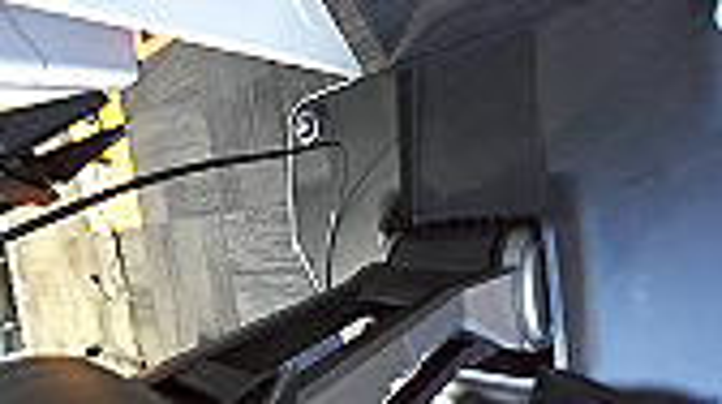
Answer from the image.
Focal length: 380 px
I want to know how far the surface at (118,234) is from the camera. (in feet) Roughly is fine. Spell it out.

six feet

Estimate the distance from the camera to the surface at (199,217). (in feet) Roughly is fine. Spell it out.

five feet

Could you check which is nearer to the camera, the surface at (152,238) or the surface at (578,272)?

the surface at (578,272)

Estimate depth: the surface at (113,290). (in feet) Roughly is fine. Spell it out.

six feet

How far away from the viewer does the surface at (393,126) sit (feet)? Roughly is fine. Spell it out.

two feet

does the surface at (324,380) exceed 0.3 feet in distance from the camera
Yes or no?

yes

